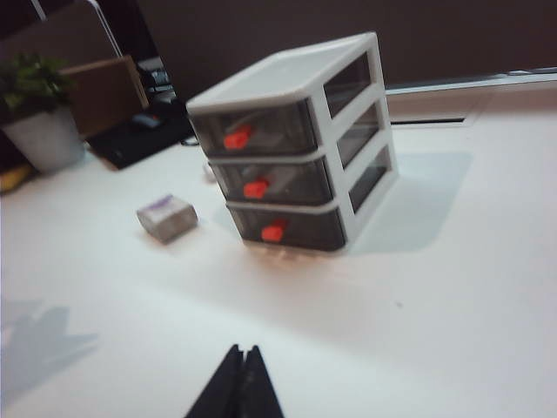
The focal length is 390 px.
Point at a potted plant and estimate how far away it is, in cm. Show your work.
Location: (40, 122)
Edge pixels: (27, 54), (48, 170)
Size in the image = sqrt((48 - 27)^2 + (170 - 54)^2) = 118 px
True size ≈ 26.6 cm
Depth = focal length * true size / size in the image = 390 * 26.6 / 118 = 87.9 cm
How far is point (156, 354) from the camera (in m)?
0.332
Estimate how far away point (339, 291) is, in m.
0.332
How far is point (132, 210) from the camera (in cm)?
61.6
